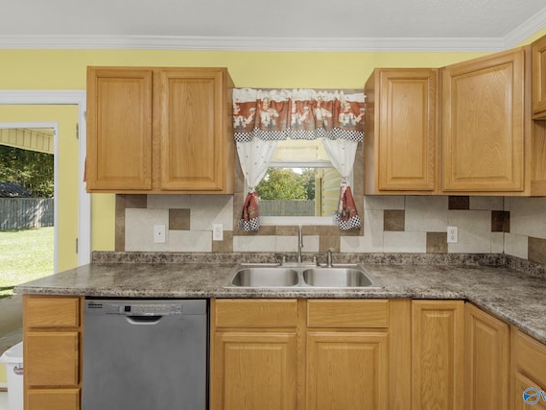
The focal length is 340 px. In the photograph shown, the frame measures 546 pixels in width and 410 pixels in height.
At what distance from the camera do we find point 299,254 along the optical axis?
2.32 meters

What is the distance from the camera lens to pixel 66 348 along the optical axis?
175 cm

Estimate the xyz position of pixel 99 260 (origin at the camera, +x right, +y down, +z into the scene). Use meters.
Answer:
(-1.24, 0.40, 2.44)

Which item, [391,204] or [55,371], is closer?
[55,371]

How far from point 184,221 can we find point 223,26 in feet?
4.43

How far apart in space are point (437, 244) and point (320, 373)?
1.29 m

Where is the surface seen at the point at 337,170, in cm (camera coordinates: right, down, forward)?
(46, -25, 242)

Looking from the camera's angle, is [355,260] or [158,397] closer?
[158,397]

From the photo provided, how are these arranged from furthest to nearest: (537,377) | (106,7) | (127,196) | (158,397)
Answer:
(127,196)
(106,7)
(158,397)
(537,377)

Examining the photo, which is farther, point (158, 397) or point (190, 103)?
point (190, 103)

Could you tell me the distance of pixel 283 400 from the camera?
1720 millimetres

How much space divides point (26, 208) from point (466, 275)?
119 inches

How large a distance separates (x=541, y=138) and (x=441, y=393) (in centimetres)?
143

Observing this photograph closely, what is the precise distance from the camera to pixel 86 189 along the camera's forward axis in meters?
2.10

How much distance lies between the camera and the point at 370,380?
5.62 ft

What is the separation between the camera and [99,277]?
201cm

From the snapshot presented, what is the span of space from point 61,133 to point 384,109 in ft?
7.32

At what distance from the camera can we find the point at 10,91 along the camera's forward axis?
95.9 inches

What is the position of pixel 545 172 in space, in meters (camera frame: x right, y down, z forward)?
(1.44, -0.17, 1.77)

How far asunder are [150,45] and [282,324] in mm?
2094

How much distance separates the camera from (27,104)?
2.44 meters

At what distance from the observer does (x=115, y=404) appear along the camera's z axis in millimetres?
1719

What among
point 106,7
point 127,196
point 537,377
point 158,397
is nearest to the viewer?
point 537,377
